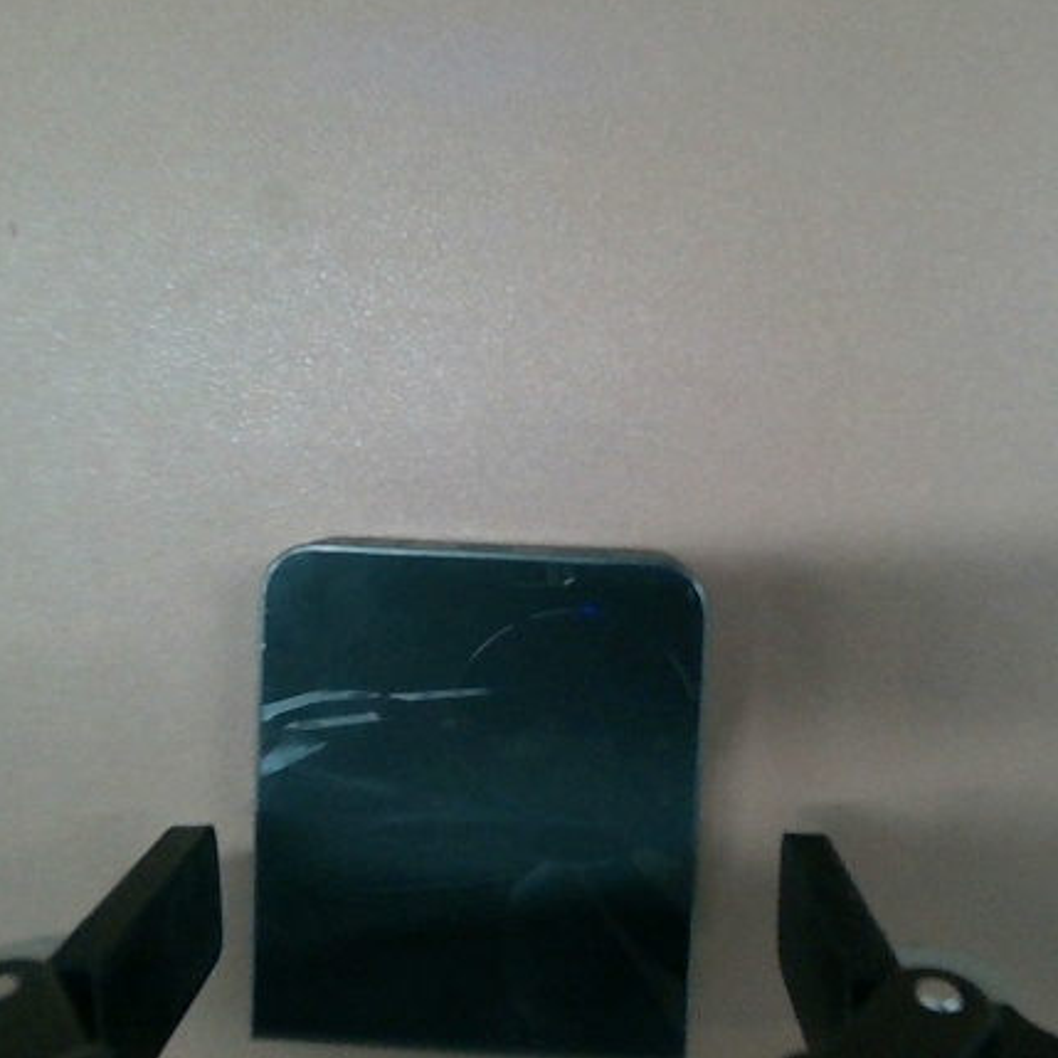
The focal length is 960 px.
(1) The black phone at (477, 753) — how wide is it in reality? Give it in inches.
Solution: Around 2.8 in across.
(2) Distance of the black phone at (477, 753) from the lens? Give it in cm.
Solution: That's 15.6 cm.
